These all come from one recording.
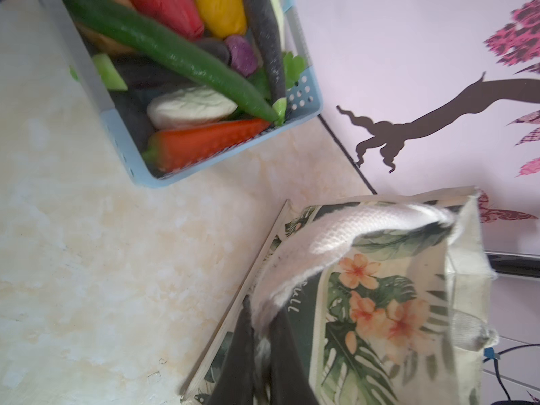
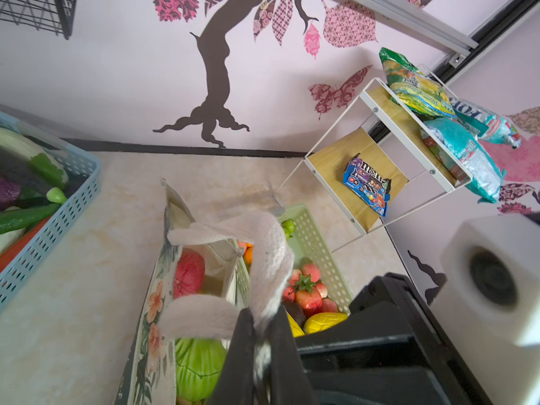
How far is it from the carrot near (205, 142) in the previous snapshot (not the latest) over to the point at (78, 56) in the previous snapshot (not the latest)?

4.5 inches

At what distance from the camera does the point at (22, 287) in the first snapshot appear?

7.2 inches

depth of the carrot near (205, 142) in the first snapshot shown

9.3 inches

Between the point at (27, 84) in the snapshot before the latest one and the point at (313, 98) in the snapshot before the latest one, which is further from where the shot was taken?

the point at (313, 98) in the snapshot before the latest one

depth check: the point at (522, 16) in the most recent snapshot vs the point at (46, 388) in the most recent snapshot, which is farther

the point at (522, 16) in the most recent snapshot

